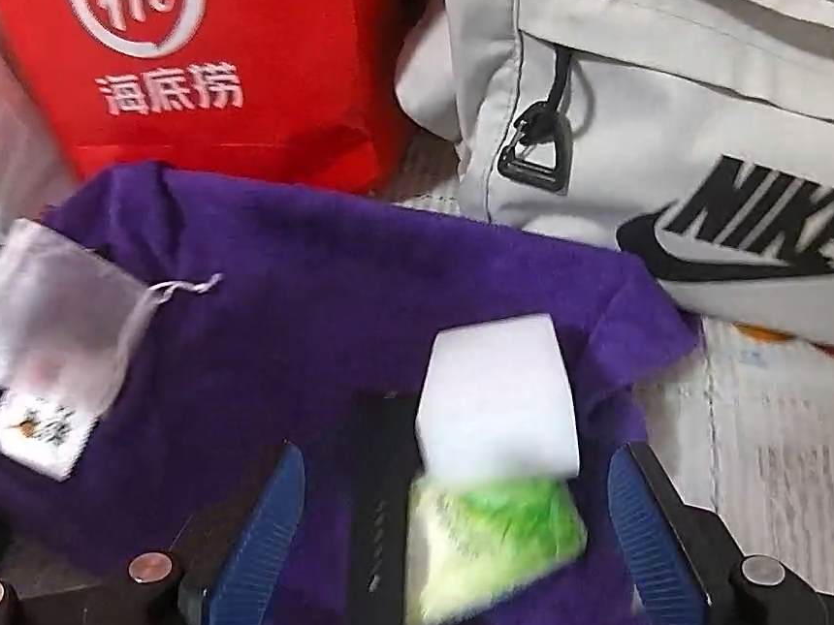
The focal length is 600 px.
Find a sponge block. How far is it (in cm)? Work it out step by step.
Location: (495, 415)
Opposite edges: (418, 413), (572, 394)
Apparent span = √((572 - 418)² + (413 - 394)²) = 155 px
Physical span ≈ 5.2 cm
Depth = focal length · physical span / apparent span = 600 · 5.2 / 155 = 20.1 cm
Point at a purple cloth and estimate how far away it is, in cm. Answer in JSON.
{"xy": [334, 300], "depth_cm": 29.6}
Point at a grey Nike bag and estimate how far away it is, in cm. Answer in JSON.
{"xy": [813, 143], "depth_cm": 21.1}
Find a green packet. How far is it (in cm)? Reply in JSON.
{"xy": [479, 546], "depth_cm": 19.3}
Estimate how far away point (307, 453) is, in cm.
24.4
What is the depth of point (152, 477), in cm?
23.2
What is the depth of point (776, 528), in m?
0.217
